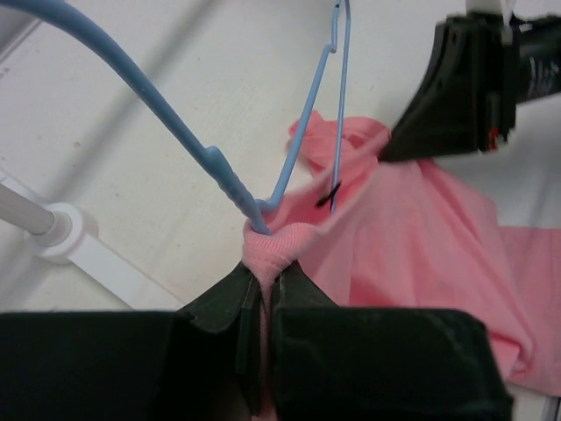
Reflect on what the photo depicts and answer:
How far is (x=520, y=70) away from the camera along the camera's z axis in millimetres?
239

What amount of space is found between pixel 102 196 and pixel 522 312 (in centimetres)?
41.4

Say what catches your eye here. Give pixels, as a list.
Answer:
- pale blue hanger [207, 156]

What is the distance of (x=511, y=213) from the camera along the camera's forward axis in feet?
1.162

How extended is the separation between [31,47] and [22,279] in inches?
11.68

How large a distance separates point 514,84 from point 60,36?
0.509 metres

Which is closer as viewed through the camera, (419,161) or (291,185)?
(419,161)

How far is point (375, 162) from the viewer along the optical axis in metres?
0.323

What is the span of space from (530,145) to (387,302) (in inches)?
10.22

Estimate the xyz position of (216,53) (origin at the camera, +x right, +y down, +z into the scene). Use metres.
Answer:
(-0.083, -0.201, 0.423)

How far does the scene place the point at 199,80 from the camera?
1.344 feet

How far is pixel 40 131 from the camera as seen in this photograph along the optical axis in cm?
38.8

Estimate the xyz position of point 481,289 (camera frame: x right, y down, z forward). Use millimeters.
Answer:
(171, 64, 291)

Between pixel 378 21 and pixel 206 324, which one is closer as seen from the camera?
pixel 206 324

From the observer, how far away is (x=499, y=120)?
25.6cm

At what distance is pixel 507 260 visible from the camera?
0.305 m

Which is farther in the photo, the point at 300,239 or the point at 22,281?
the point at 22,281

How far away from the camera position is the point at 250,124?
390mm
